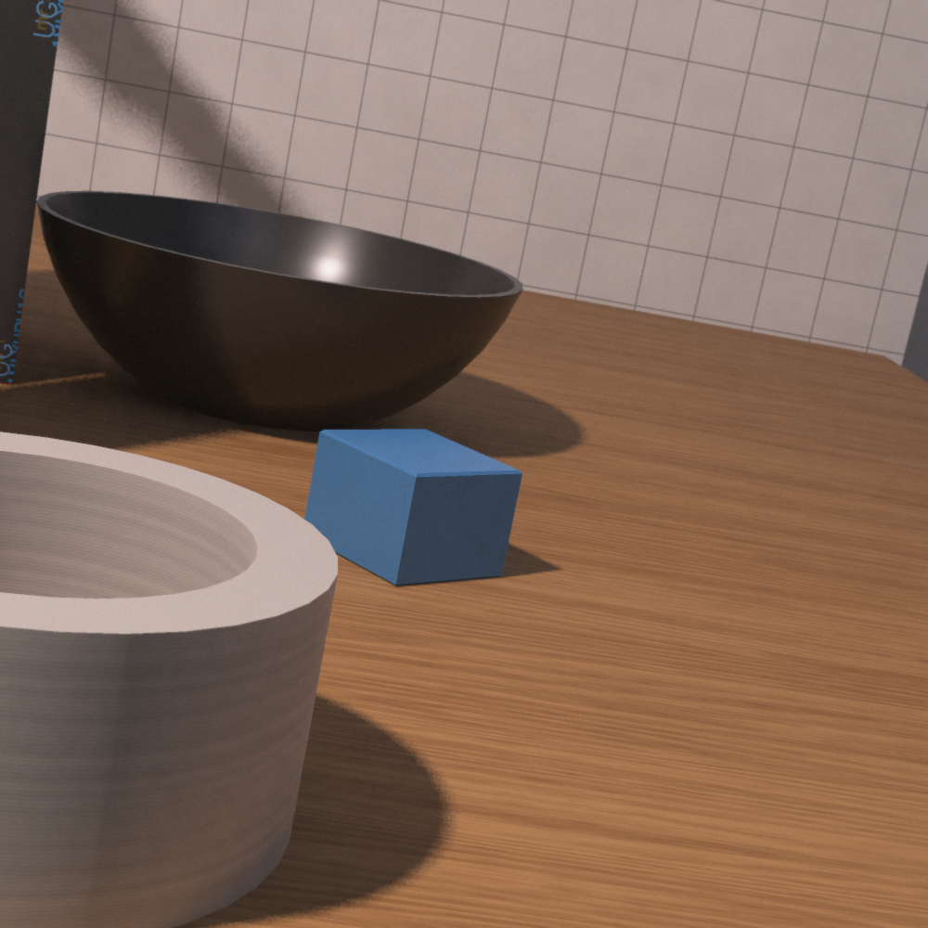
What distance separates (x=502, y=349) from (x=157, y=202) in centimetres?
22.1

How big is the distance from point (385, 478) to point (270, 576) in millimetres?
168

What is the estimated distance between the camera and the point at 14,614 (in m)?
0.238

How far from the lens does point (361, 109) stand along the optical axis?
1027 mm

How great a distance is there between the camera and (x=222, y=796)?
0.853 ft

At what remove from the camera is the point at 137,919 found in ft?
0.835

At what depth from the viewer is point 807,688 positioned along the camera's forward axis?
1.396 feet

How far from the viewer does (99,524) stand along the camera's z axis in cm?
32.1

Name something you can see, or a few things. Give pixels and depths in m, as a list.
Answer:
- block (412, 505): 0.436 m

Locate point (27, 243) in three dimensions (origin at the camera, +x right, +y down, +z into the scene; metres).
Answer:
(-0.141, -0.071, 0.561)

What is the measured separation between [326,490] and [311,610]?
7.58 inches

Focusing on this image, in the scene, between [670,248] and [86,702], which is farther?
[670,248]

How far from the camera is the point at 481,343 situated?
0.587 metres

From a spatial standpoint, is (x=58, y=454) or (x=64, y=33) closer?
(x=58, y=454)

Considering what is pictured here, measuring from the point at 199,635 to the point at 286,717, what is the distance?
3.0cm

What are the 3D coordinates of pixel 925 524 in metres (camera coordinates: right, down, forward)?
(0.167, 0.022, 0.631)

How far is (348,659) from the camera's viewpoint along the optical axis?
15.13 inches

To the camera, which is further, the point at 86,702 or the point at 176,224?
the point at 176,224
